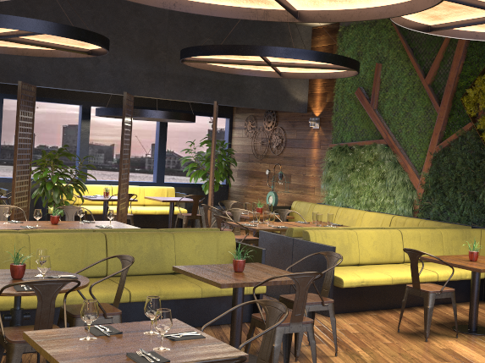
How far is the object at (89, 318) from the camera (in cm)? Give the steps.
Edges: (89, 299), (88, 340)
Physical span ≈ 22.1 cm
Apparent span = √((89 - 88)² + (340 - 299)²) = 41 px
Focal length ≈ 750 px
Distance = focal length · physical span / apparent span = 750 · 22.1 / 41 = 404.3 cm
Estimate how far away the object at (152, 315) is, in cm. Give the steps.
Edges: (152, 295), (152, 334)
Physical span ≈ 21.8 cm
Apparent span = 334 - 295 = 39 px
Distance = focal length · physical span / apparent span = 750 · 21.8 / 39 = 419.2 cm
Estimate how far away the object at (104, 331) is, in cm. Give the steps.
Edges: (90, 332), (121, 331)
Physical span ≈ 17.5 cm
Apparent span = √((121 - 90)² + (332 - 331)²) = 31 px
Distance = focal length · physical span / apparent span = 750 · 17.5 / 31 = 423.4 cm
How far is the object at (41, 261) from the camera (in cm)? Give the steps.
Edges: (42, 249), (42, 277)
Physical span ≈ 21.7 cm
Apparent span = 277 - 249 = 28 px
Distance = focal length · physical span / apparent span = 750 · 21.7 / 28 = 581.2 cm
